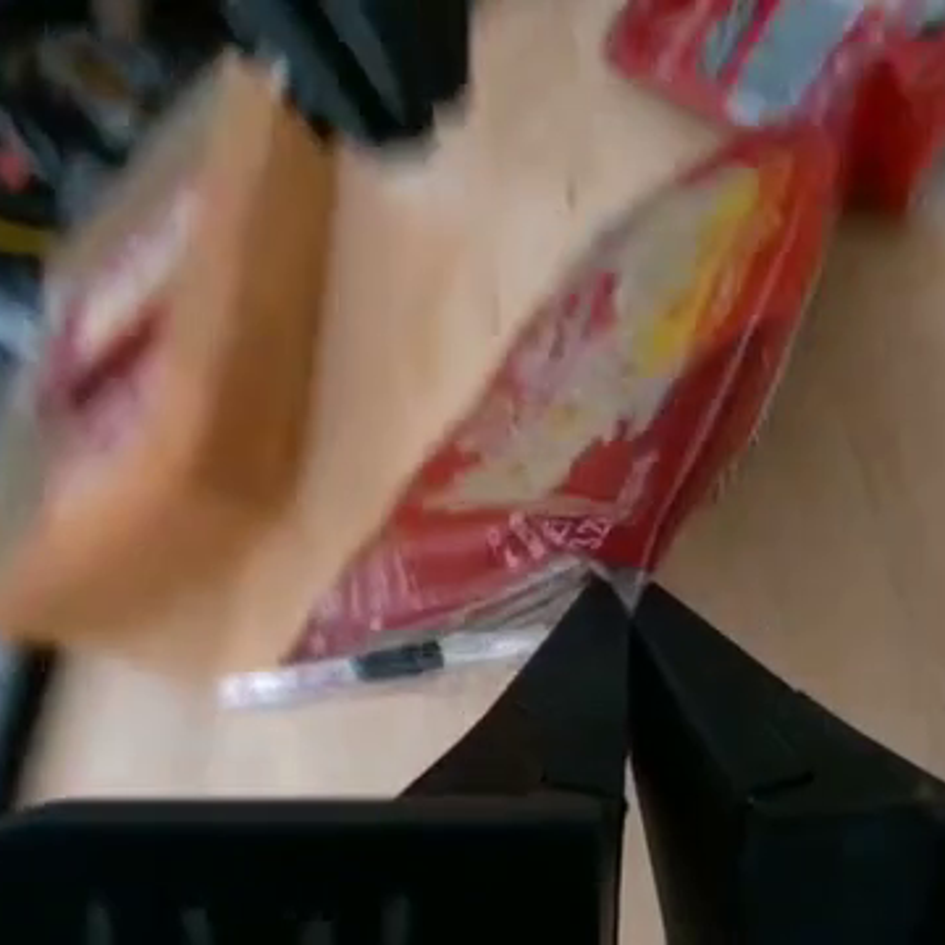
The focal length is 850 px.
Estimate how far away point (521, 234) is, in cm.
29.6
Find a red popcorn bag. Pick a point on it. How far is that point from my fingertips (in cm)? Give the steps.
Where the fingertips would meet: at (634, 629), depth ~ 11.0 cm
Red popcorn bag: at (563, 481), depth ~ 13.5 cm
Forward = object depth - fingertip depth = 13.5 - 11.0 = 2.5 cm
Right of the fingertips ~ -0.9 cm
Down from the fingertips ~ -1.9 cm
Total distance = sqrt(forward**2 + right**2 + down**2) = sqrt(2.5**2 + (-0.9)**2 + (-1.9)**2) = 3.3 cm
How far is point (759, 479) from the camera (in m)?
0.187
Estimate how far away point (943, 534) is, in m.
0.155
